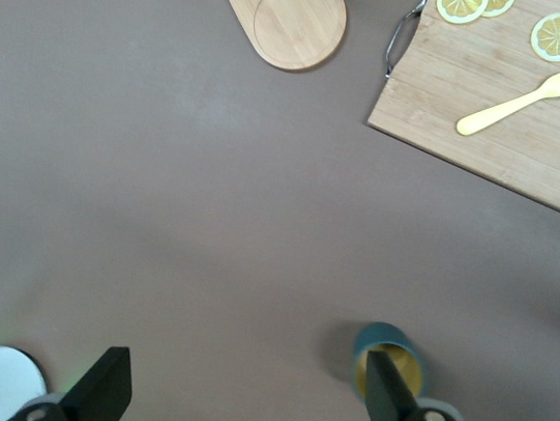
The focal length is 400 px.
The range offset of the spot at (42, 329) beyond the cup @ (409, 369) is 17.0 centimeters.
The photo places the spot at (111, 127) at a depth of 62.1 centimeters.
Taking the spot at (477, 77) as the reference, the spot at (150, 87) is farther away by 9.9 centimeters.
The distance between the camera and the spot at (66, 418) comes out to 10.2 centimeters.
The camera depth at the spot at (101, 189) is 62.3 centimeters.
